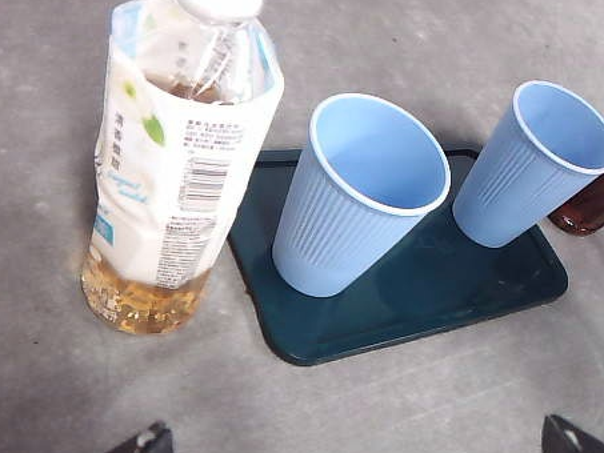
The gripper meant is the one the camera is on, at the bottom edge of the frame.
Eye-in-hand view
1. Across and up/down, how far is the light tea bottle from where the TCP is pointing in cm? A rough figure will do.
Left 7 cm, up 4 cm.
